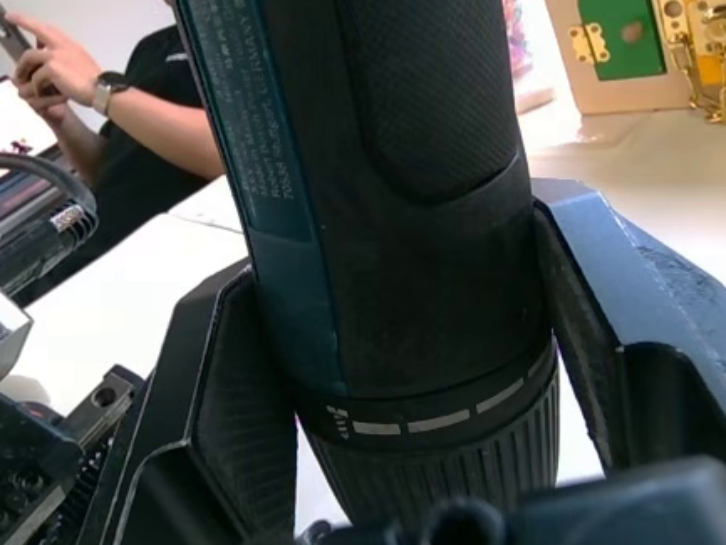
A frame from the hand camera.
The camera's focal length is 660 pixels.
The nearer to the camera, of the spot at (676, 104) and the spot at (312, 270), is the spot at (312, 270).
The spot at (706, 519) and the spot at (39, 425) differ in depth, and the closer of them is the spot at (706, 519).
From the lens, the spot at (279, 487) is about 3.1 inches away.
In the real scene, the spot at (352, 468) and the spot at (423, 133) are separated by 1.7 inches, point to point.
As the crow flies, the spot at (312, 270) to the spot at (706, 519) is 1.7 inches.
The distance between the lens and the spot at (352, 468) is 3.4 inches.
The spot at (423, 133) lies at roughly 2.6 inches from the camera.
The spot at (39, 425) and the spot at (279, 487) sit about 4.4 inches from each other.
